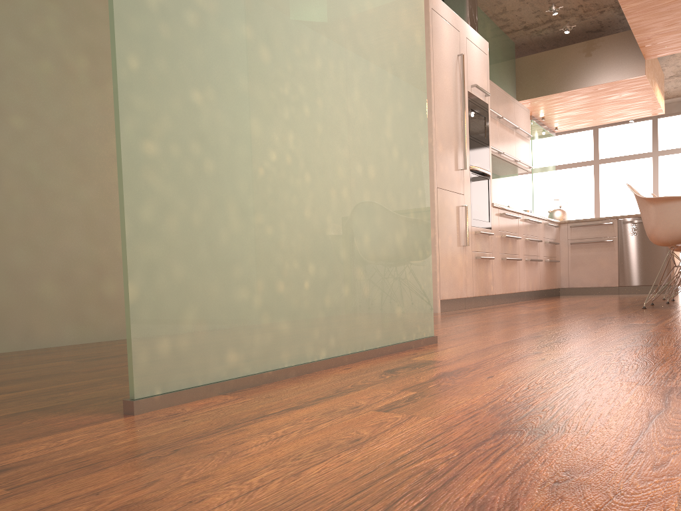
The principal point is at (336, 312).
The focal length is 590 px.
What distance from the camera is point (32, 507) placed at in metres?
0.64

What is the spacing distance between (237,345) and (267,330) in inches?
4.1

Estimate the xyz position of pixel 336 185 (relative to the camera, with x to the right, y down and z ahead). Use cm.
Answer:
(0, -36, 166)

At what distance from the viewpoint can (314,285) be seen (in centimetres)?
157

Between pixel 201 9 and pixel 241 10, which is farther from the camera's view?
pixel 241 10

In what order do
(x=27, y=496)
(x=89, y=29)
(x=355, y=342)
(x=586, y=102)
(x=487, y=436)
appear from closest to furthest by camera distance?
(x=27, y=496)
(x=487, y=436)
(x=355, y=342)
(x=89, y=29)
(x=586, y=102)

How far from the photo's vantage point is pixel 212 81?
1.27 m

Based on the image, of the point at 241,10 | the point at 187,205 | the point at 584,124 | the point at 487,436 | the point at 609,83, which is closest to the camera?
the point at 487,436

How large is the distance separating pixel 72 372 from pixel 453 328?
5.69 feet

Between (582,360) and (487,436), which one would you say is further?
(582,360)

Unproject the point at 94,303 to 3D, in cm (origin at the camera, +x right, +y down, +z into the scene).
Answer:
(-114, -4, 277)

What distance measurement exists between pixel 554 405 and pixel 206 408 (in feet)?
2.12

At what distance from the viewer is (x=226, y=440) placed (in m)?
0.89

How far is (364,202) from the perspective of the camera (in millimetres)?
1780

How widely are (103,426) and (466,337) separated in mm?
1647

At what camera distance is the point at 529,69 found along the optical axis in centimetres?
784

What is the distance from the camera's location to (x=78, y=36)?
271 cm

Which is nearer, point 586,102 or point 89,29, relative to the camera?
point 89,29

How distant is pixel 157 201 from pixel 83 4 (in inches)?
85.0

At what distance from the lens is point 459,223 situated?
4539mm

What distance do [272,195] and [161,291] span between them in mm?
415

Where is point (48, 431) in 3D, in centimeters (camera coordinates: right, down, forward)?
(-48, 20, 99)

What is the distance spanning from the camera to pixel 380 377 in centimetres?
143
